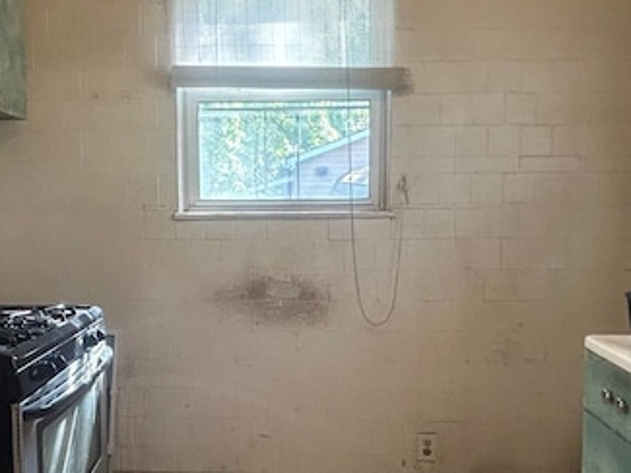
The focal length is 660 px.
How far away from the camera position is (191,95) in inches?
109

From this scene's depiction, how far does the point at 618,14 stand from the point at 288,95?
4.42 feet

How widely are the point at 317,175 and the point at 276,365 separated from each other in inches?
32.7

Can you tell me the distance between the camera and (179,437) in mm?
2828

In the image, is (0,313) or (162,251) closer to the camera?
(0,313)

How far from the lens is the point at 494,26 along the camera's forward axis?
9.06 feet

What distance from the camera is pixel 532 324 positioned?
9.39 ft

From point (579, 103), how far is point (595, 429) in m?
1.46

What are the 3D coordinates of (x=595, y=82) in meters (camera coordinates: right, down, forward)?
(1.11, -0.62, 2.79)

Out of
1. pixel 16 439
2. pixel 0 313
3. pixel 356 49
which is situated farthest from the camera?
pixel 356 49

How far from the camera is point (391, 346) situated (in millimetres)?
2841

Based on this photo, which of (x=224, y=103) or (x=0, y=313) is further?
(x=224, y=103)

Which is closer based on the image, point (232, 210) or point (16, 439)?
point (16, 439)

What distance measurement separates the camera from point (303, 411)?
285cm

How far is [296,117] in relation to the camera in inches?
110

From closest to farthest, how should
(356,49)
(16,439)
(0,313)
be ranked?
(16,439) < (0,313) < (356,49)

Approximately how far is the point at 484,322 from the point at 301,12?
58.6 inches

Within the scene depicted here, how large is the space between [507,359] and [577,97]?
1.11m

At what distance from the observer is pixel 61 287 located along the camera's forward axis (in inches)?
109

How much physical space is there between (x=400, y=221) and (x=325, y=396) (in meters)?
0.81

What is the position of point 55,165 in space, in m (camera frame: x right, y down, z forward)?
(-1.10, -0.30, 2.73)

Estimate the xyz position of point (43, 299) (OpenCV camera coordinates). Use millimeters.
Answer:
(-1175, 273, 2770)

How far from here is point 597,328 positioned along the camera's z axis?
9.40ft
